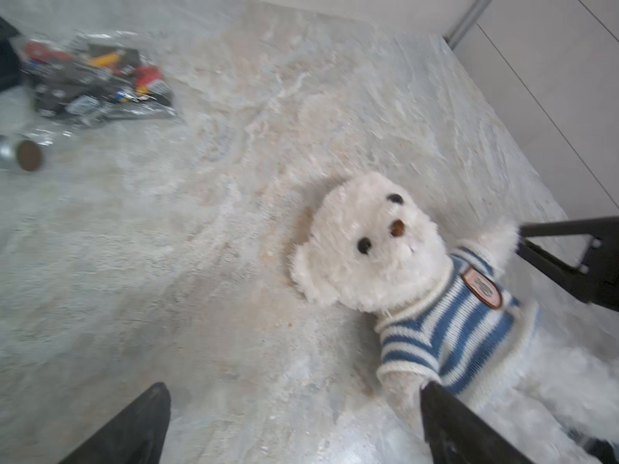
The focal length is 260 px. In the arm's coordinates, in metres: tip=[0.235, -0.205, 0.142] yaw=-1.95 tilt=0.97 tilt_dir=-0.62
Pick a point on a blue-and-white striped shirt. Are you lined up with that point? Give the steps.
Blue-and-white striped shirt: pixel (454, 333)
Spot straight below the gripper: (236, 391)
Gap right in the picture ≈ 0.162 m
Gap up in the picture ≈ 0.037 m
Picture right, in the arm's axes = (cos(yaw), sin(yaw)) = (cos(-1.95), sin(-1.95)) = (-0.370, -0.929)
Picture up, in the arm's axes = (-sin(yaw), cos(yaw)) = (0.929, -0.370)
Move = gap right × picture right + gap up × picture up = 0.162 × (-0.370, -0.929) + 0.037 × (0.929, -0.370) = (-0.026, -0.164) m
New position = tip + move = (0.235, -0.205) + (-0.026, -0.164) = (0.209, -0.369) m
Length of the move = √((-0.026)² + (-0.164)²) = 0.166 m
Lined up (within 0.02 m)? 0.166 ≥ 0.02, so no
